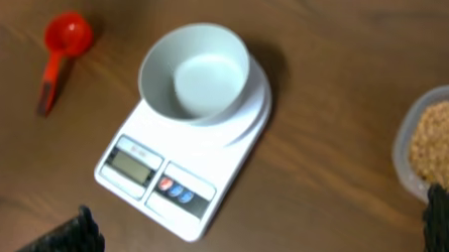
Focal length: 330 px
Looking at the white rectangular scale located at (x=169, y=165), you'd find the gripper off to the right in this shot.
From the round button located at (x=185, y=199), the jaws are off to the right as seen in the photo.
